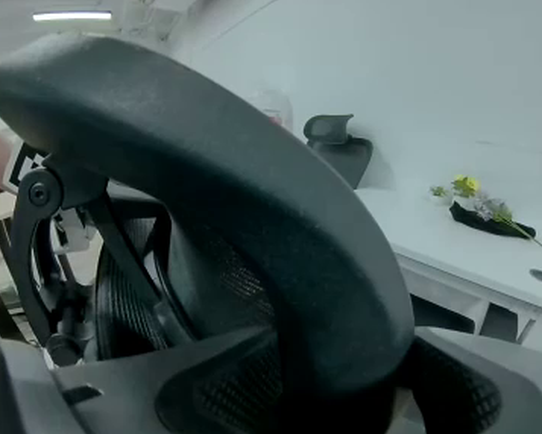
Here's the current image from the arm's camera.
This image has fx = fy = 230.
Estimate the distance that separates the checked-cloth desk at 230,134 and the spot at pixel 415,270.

can't see any checked-cloth desk

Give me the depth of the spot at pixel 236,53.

approx. 94.5 in

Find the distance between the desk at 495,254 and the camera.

approx. 18.8 in

